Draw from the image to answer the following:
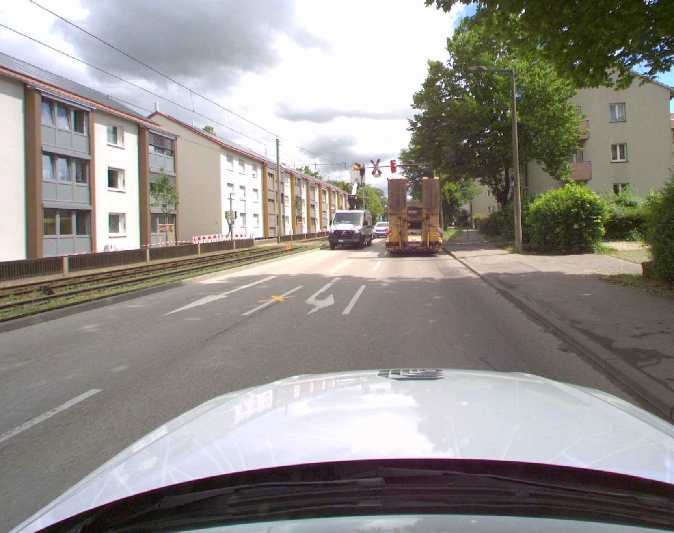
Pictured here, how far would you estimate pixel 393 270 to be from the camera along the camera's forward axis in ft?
41.6

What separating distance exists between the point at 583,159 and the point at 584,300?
2201cm

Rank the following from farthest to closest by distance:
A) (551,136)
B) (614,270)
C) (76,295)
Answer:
(551,136), (76,295), (614,270)

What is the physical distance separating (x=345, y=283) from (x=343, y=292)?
1.12 metres

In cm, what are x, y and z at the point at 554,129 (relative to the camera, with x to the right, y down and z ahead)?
(1094, -672, 1768)

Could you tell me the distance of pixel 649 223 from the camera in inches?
244

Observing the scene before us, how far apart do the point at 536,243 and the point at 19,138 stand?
2346 cm

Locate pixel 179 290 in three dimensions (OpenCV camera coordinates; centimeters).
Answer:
(-359, 51, 1023)

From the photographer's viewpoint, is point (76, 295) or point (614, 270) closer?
point (614, 270)

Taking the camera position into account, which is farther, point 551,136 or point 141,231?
point 141,231

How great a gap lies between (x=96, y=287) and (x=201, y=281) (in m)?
2.60

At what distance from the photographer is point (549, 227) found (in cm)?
1449

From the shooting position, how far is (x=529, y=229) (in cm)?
1682

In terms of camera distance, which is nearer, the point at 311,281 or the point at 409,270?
the point at 311,281

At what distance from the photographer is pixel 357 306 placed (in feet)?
24.7

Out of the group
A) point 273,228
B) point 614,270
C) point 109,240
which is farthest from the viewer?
point 273,228

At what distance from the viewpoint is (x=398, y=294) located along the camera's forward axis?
8471 millimetres

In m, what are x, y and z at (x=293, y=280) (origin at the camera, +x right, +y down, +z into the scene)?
(-1.08, 0.34, 11.17)

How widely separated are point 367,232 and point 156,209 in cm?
1414

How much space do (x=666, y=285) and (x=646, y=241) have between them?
2.67ft

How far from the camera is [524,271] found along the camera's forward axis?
10309mm

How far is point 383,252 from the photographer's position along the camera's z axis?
1992 cm

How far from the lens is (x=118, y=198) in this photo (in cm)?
2562
